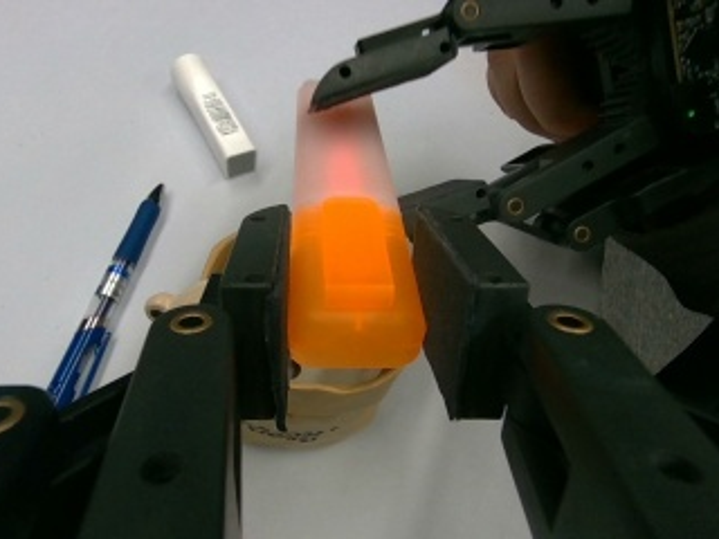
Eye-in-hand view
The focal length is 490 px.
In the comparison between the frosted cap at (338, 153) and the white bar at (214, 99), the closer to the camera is the frosted cap.
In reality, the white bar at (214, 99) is 2.2 cm wide.
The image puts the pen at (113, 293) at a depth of 23.4 cm.
